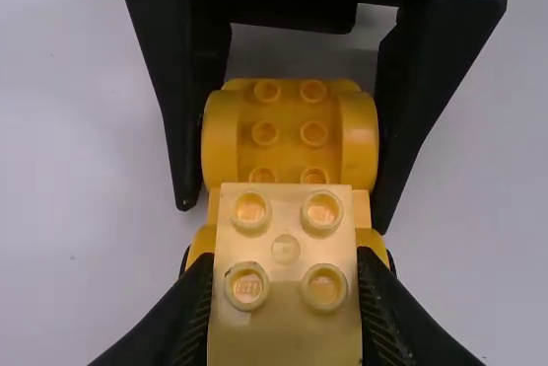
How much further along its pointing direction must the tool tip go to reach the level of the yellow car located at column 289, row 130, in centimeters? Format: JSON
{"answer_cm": 4.7}

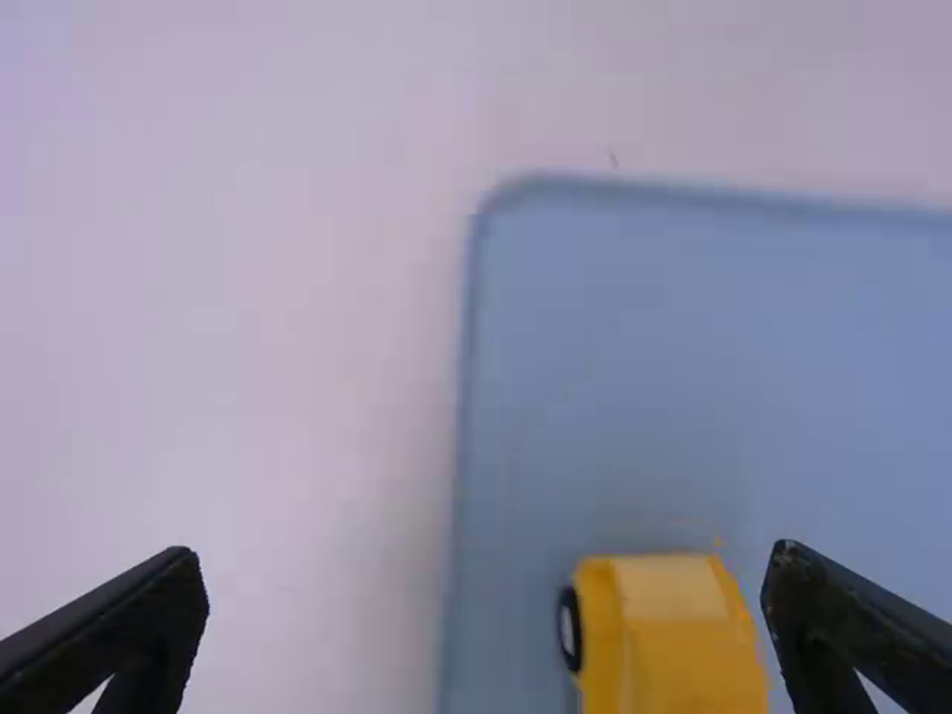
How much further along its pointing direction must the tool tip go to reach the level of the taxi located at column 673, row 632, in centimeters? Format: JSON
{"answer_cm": 4.7}

